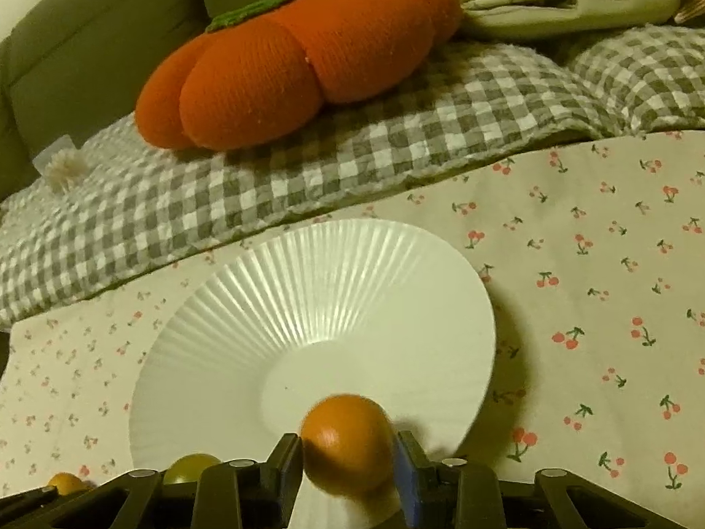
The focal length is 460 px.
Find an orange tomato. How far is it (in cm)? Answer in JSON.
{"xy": [347, 443], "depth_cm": 13.9}
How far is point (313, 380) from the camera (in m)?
0.266
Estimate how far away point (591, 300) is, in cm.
23.6
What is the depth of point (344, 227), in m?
0.292
